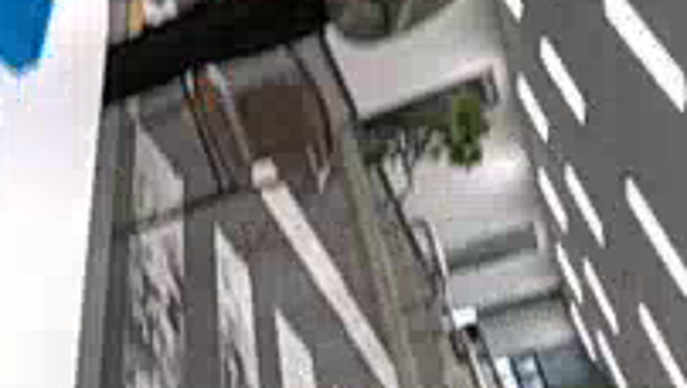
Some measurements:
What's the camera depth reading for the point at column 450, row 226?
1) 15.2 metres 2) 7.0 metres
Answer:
2
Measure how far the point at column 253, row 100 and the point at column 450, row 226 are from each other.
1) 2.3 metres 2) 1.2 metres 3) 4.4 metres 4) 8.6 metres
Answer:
3
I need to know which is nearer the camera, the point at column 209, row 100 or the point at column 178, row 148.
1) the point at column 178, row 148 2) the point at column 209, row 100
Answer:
2
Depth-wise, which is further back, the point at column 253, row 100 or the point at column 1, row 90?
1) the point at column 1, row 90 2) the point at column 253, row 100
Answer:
2
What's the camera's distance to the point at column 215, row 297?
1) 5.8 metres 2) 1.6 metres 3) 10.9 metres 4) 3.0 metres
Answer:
4
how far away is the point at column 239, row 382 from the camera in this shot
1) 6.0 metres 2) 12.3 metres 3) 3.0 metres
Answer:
3
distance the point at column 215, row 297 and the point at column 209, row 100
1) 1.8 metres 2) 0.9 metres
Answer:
2
